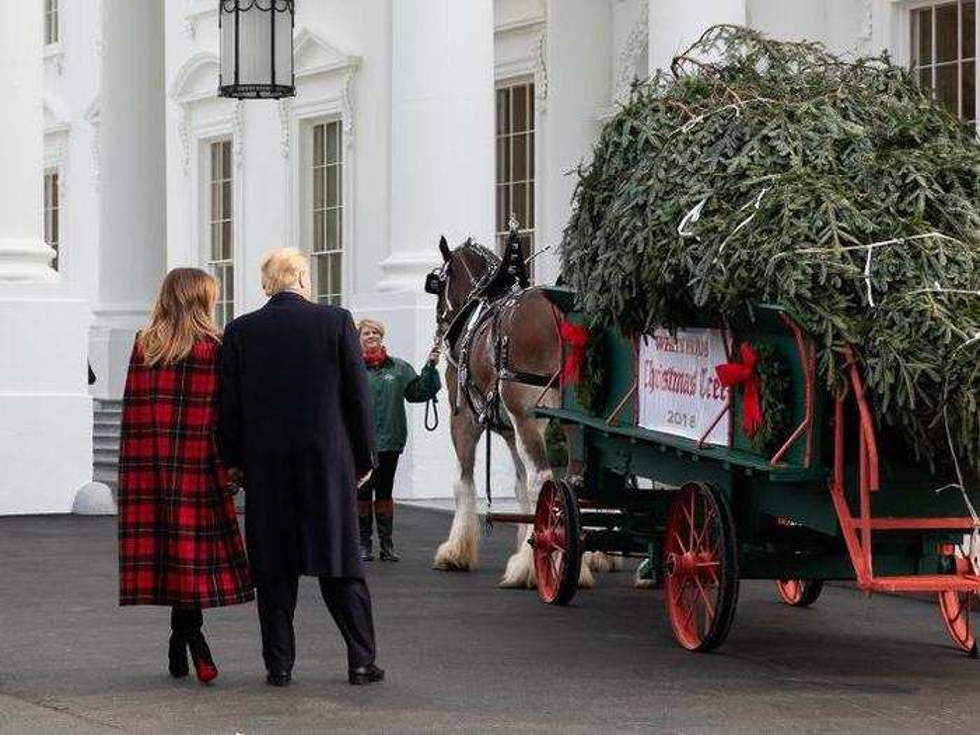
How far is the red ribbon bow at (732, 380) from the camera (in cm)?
975.0
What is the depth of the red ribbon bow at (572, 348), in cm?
1182.0
